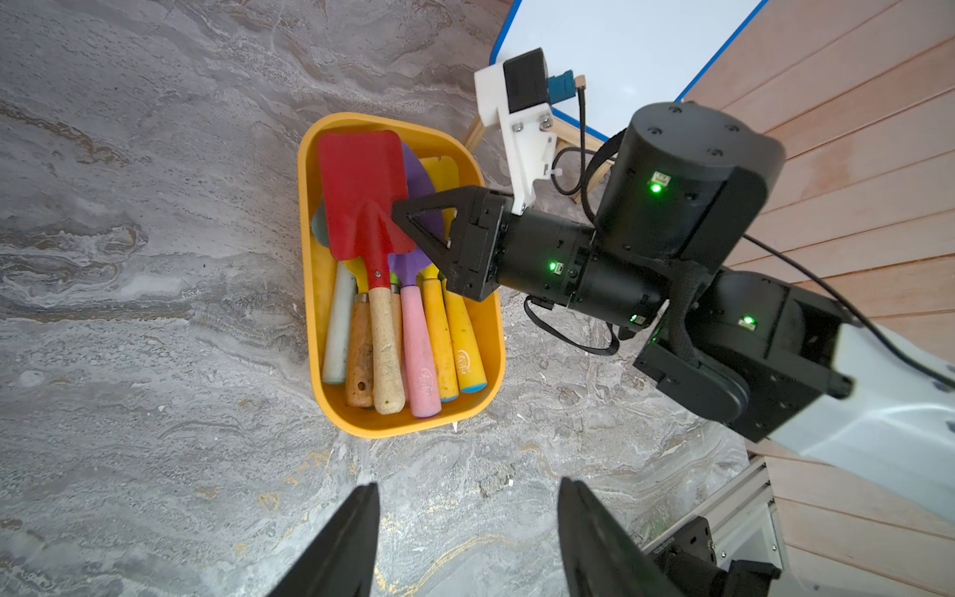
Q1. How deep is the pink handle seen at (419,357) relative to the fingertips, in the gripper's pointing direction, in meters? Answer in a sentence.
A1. Moving straight along its axis, the tool tip reaches the level of the pink handle seen at (419,357) after 0.163 meters.

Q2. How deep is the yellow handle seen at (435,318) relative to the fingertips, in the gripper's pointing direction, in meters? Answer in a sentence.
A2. Moving straight along its axis, the tool tip reaches the level of the yellow handle seen at (435,318) after 0.197 meters.

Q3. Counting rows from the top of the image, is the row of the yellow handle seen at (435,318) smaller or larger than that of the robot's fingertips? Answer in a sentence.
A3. The row number is smaller for the yellow handle seen at (435,318).

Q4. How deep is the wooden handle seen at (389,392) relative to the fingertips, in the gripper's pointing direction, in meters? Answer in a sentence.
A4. Moving straight along its axis, the tool tip reaches the level of the wooden handle seen at (389,392) after 0.143 meters.

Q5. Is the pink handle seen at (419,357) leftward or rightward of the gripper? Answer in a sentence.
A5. To line up with the pink handle seen at (419,357), the gripper must shift left.

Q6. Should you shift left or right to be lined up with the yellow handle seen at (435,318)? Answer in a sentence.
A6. In this image, the yellow handle seen at (435,318) sits on the gripper's left.

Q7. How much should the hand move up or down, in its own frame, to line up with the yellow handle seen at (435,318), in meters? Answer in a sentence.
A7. The up/down move of the end effector in its own frame that lines it up with the yellow handle seen at (435,318) is 0.055 meters down.

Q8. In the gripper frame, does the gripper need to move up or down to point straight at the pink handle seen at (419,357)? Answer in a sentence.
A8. In gripper coordinates, the vertical direction toward the pink handle seen at (419,357) is down.

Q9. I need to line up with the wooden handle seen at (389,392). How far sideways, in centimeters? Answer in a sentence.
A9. Taken left-right from the claw, the wooden handle seen at (389,392) is located 6.2 centimeters left.

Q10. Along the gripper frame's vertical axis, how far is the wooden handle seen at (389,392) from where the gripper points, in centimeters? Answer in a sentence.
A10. The TCP, moving up or down in the gripper's frame to center on the wooden handle seen at (389,392), needs to go 8.8 centimeters down.

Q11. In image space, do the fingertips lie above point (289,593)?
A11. Yes.

